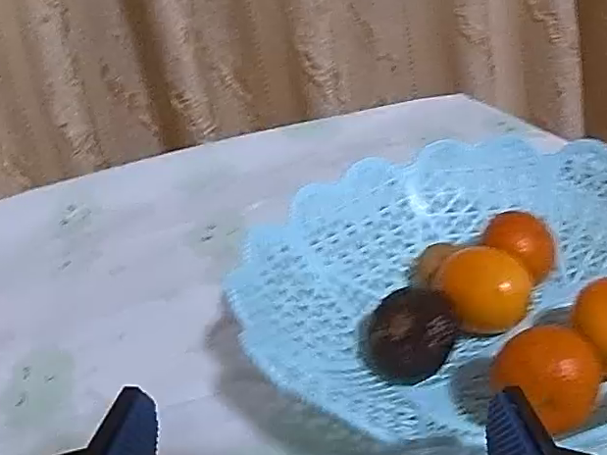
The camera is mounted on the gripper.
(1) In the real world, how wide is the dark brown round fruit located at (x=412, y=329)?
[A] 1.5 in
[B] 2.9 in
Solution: A
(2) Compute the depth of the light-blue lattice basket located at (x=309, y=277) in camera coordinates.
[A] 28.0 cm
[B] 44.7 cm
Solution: A
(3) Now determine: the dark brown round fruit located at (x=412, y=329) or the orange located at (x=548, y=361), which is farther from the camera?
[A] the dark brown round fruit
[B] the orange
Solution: A
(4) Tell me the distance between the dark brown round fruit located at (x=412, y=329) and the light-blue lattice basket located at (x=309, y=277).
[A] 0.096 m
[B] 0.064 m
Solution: B
